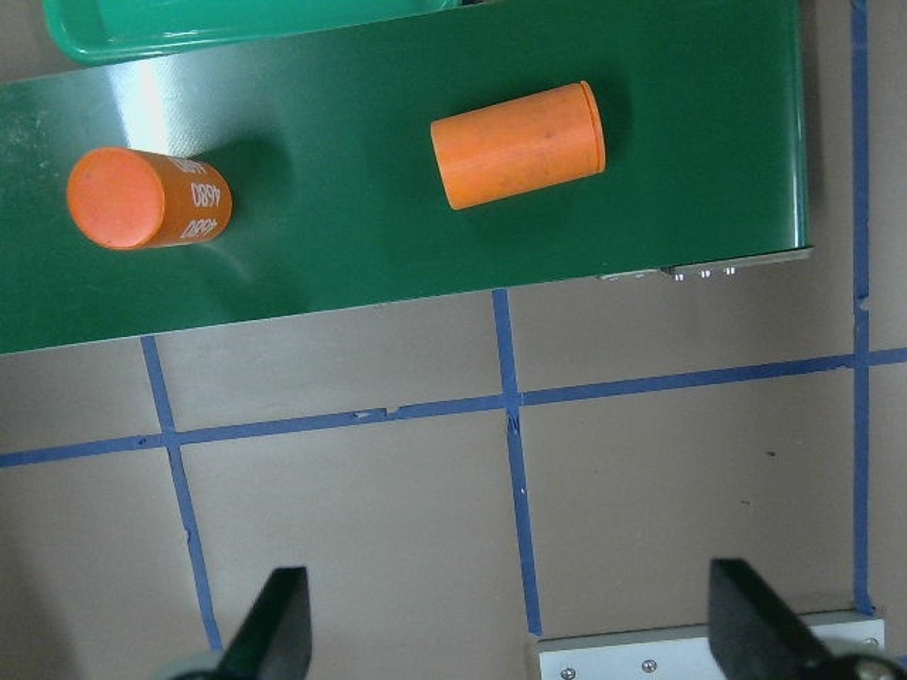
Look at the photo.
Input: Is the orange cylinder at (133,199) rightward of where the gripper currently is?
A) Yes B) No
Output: B
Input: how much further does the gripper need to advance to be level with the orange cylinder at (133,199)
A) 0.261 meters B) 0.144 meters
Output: B
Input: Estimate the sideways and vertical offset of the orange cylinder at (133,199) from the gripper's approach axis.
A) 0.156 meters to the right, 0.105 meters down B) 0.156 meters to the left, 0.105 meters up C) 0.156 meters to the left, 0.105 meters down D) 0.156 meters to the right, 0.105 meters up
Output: B
